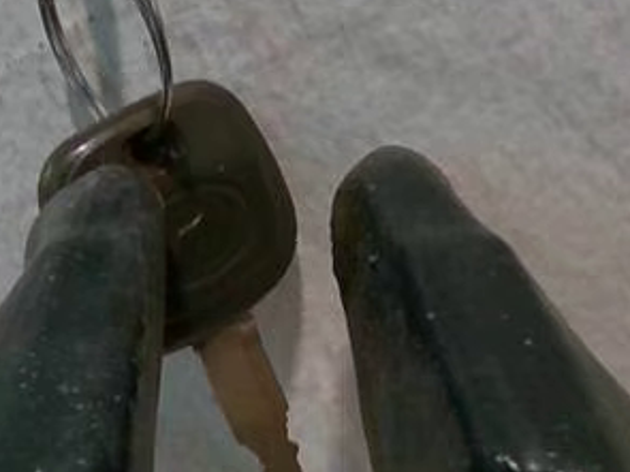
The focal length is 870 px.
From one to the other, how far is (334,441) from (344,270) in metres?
0.035

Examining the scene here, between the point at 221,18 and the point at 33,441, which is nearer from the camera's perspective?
the point at 33,441

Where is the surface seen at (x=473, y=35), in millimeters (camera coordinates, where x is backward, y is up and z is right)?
(-104, 24, 18)

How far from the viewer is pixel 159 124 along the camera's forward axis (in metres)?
0.115

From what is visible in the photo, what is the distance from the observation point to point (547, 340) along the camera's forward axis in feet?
0.230

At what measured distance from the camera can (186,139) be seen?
115 millimetres

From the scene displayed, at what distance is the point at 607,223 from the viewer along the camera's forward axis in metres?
0.114

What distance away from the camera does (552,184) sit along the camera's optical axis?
11.2cm

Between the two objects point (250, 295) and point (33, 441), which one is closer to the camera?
point (33, 441)

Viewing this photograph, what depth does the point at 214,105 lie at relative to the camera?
11.5 centimetres

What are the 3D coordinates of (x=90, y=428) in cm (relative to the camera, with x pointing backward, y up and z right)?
(-5.9, -1.3, -1.6)

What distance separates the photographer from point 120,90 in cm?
11.6

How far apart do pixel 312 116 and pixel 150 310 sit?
0.151 ft

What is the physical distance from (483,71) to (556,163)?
15 mm

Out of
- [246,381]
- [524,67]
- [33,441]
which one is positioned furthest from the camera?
[246,381]

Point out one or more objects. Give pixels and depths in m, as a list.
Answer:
- dark-headed key [218,225]: 0.116 m
- key blade [272,462]: 0.139 m

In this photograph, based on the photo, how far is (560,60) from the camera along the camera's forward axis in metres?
0.104
